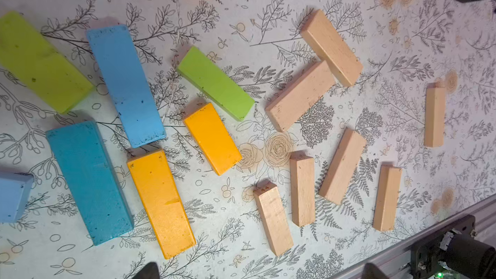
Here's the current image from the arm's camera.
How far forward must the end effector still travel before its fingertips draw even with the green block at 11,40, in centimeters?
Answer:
Around 10.2 cm forward.
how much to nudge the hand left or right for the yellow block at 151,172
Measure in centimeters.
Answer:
My estimate is 9.4 cm left.
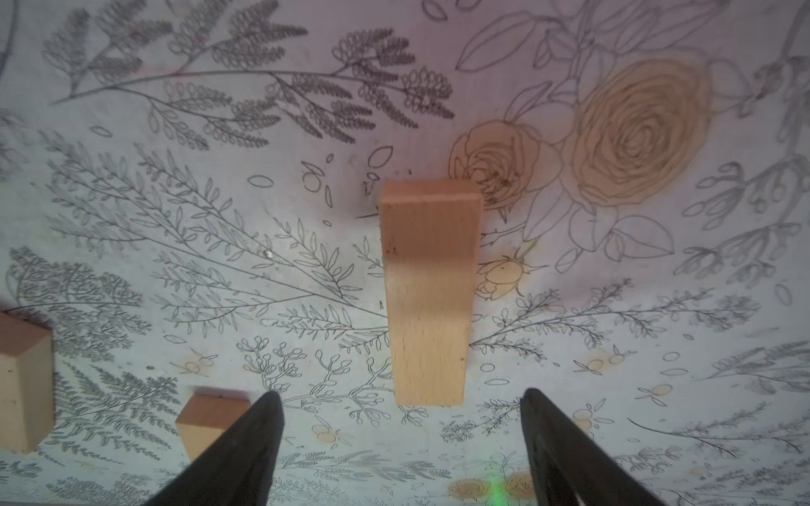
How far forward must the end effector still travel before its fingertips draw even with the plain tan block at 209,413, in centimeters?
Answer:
Around 3.0 cm forward.
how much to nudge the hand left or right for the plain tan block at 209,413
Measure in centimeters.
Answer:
My estimate is 9.7 cm left.
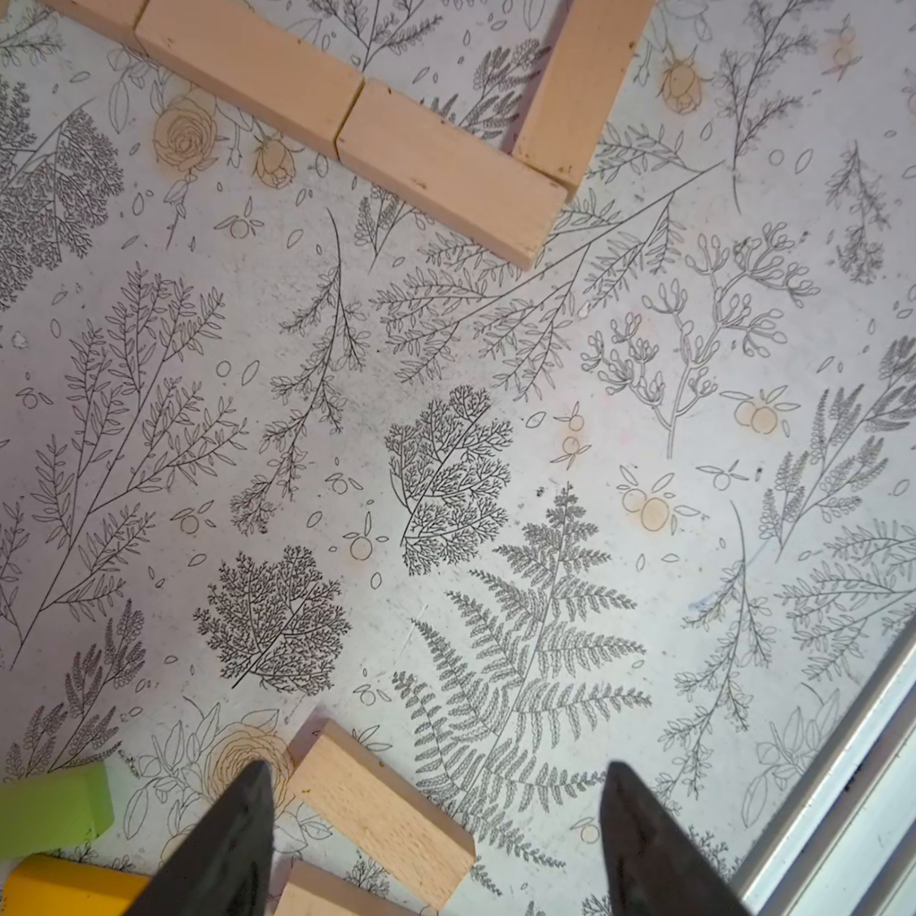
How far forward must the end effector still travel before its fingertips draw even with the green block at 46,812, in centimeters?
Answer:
Around 7.2 cm forward.
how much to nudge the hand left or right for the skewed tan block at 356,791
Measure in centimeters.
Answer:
My estimate is 3.2 cm left.
